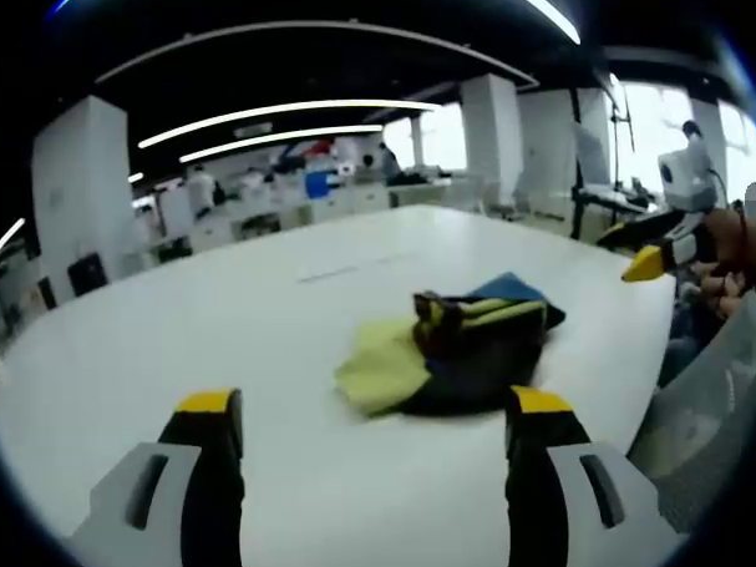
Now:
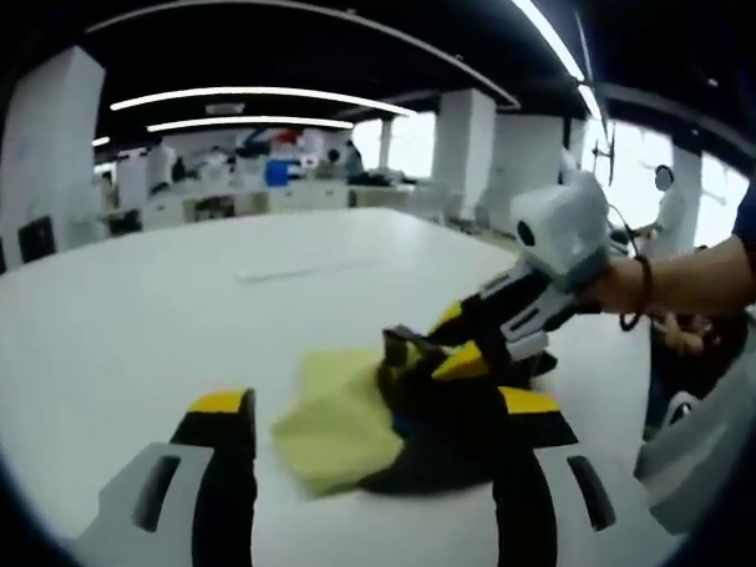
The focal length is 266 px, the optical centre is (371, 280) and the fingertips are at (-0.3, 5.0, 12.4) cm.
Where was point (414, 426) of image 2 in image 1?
[442, 363]
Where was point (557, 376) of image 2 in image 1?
[570, 328]
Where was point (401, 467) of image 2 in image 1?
[433, 393]
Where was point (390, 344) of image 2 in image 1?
[419, 305]
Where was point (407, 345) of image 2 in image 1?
[431, 304]
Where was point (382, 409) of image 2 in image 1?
[417, 353]
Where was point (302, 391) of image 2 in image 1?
[354, 347]
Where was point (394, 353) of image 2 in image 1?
[422, 311]
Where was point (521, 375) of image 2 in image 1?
[533, 324]
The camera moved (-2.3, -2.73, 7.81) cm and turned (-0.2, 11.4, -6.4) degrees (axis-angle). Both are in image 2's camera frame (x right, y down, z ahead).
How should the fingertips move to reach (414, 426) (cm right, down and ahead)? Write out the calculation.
In image 1: (442, 363)
Lens distortion: too large to triangulate
Estimated depth ≈ 18.7 cm
Right of the camera ≈ 3.4 cm
Down from the camera ≈ 11.7 cm
From the fingertips = (right, down, depth) − fingertips = (3.4, 11.7, 18.7) − (-0.3, 5.0, 12.4) = (3.7, 6.7, 6.3) cm
Is that point where the fingertips would close? no
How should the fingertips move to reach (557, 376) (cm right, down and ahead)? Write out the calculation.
In image 1: (570, 328)
Lens distortion: large, but it mostly cancels out here
Without the rotation = (570, 328) rotated by (0.2, -11.4, 6.4) degrees = (492, 338)
Shift in x = 492 − 557 = -65 px
Pixels from centre = 492 − 371 = 121 px
Depth = (focal length × move right − pixels from centre × move ahead) / shift = (266 × (-2.3) − 121 × 7.81) / (-65) = (-611.8 − 945.01) / (-65) = -1556.81 / (-65) = 24.0 cm
Right of the camera ≈ 21.9 cm
Down from the camera ≈ 11.4 cm
From the fingertips = (right, down, depth) − fingertips = (21.9, 11.4, 24.0) − (-0.3, 5.0, 12.4) = (22.2, 6.4, 11.6) cm
Is that point where the fingertips would close? no
